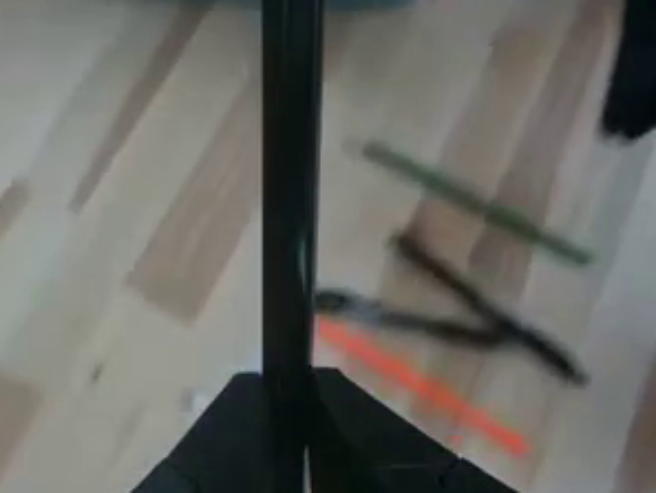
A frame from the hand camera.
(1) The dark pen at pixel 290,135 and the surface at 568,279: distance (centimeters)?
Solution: approximately 42.4 centimeters
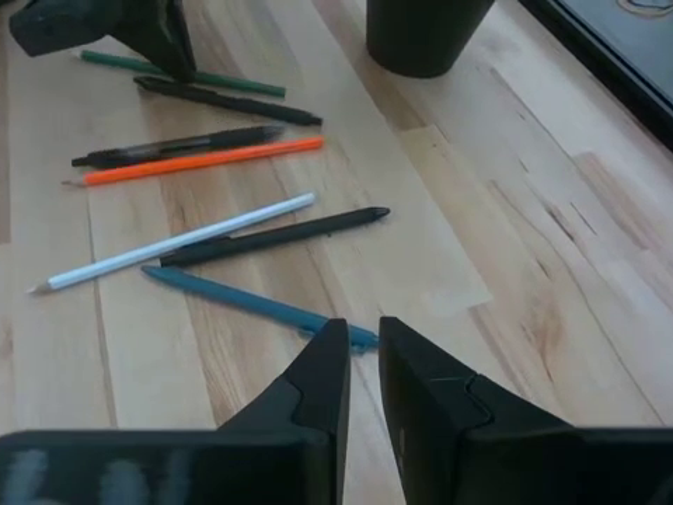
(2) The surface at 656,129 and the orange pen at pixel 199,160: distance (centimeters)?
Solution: approximately 38.2 centimeters
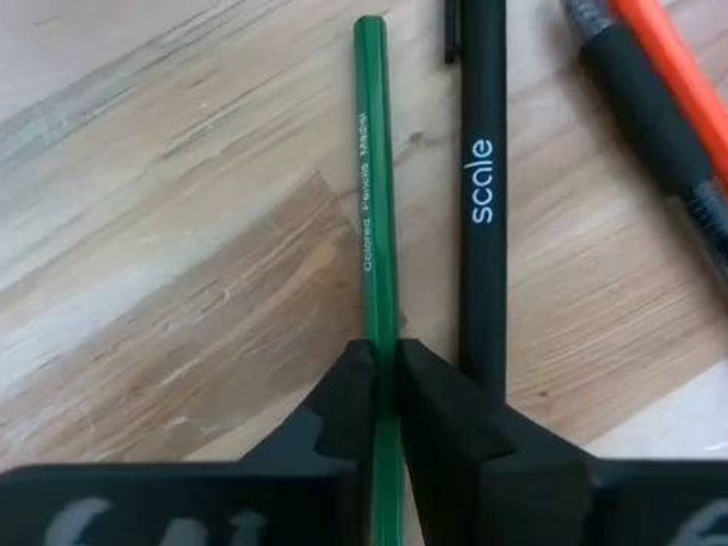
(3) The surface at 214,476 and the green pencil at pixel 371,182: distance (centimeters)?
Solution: approximately 8.4 centimeters
